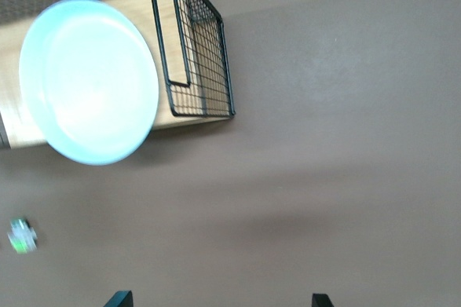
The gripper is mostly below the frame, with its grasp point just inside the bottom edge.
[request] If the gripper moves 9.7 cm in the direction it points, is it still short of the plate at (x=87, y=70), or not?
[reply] Yes
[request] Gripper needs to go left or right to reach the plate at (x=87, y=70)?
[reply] Hmm, left.
